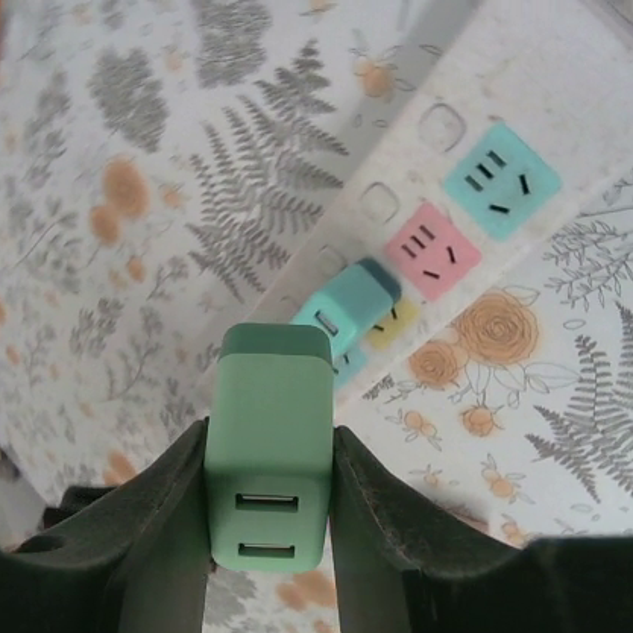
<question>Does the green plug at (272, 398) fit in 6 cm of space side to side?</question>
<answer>Yes.</answer>
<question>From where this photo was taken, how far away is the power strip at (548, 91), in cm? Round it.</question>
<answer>21 cm.</answer>
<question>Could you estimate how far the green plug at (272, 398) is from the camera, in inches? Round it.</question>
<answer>5 in.</answer>
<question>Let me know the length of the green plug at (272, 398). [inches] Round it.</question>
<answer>2 in.</answer>
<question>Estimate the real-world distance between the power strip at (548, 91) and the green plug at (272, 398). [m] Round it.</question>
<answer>0.16 m.</answer>
